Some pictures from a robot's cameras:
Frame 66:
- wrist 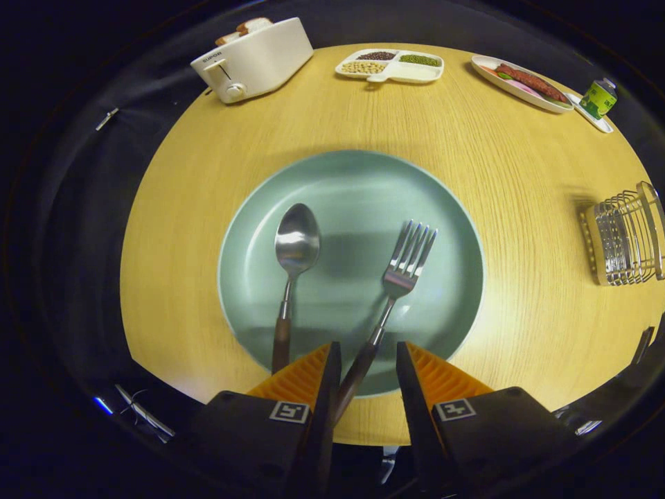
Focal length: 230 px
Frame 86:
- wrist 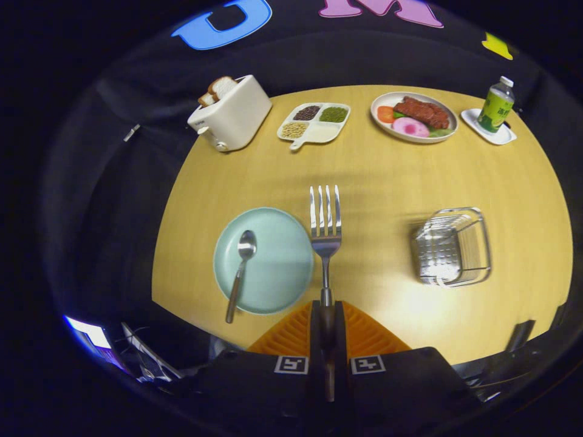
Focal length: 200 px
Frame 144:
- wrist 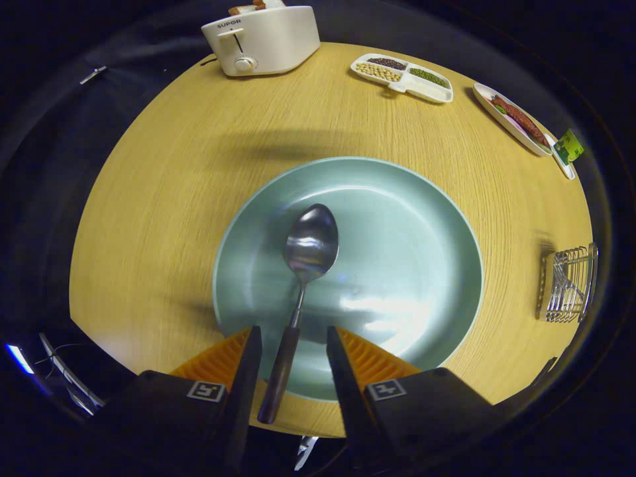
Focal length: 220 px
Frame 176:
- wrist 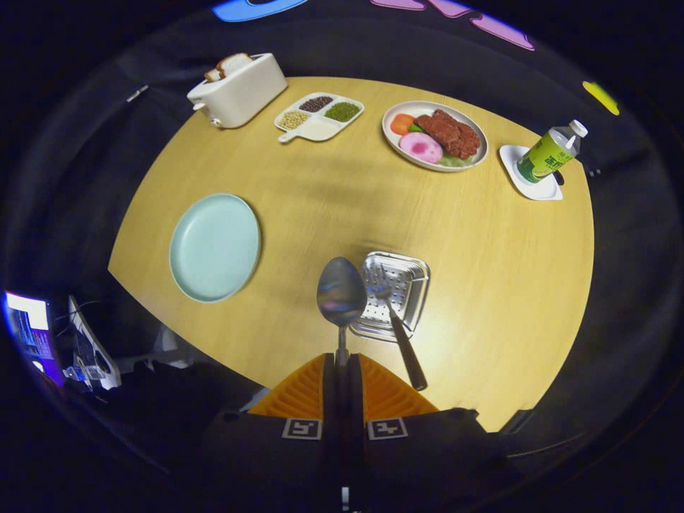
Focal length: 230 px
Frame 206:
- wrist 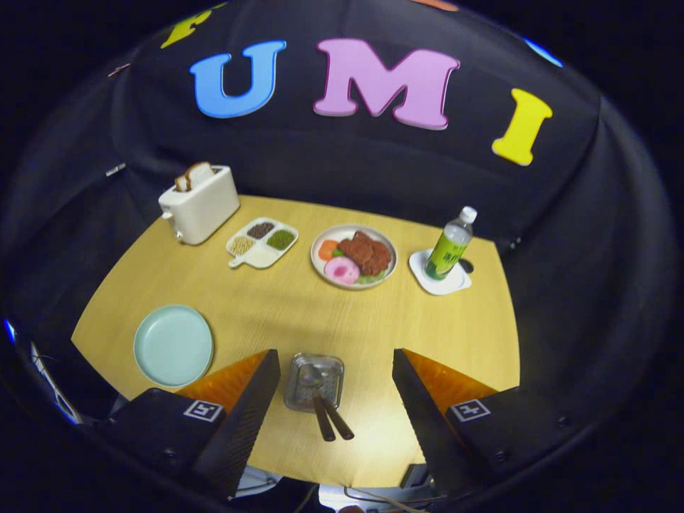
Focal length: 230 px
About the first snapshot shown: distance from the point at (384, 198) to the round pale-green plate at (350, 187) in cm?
3.4 centimetres
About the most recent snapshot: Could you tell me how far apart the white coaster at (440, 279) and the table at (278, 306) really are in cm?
35.2 centimetres
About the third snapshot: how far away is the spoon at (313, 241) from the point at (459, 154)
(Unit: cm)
21.1 centimetres
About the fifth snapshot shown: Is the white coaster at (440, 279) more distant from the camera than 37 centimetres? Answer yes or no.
yes
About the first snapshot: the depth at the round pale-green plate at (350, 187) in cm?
19.7 centimetres
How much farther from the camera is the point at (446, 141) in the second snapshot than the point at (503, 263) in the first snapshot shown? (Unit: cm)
13.7 centimetres
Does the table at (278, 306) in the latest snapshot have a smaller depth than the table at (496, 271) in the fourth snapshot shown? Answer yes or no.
no
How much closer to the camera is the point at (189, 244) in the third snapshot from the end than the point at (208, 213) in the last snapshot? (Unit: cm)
36.5 centimetres
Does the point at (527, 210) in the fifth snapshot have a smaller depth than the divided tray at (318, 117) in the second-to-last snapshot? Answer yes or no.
no
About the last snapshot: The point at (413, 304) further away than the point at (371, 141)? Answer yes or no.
no
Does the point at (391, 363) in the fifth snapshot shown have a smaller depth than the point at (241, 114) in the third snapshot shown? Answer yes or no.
no
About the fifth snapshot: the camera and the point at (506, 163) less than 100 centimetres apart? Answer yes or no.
yes
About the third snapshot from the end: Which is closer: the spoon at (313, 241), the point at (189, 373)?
the point at (189, 373)
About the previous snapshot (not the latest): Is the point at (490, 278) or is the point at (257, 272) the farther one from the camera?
the point at (257, 272)
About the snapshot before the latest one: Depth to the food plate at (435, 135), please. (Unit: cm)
33.2 centimetres
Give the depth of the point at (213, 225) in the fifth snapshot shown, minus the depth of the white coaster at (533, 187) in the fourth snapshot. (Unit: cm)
28.5 centimetres
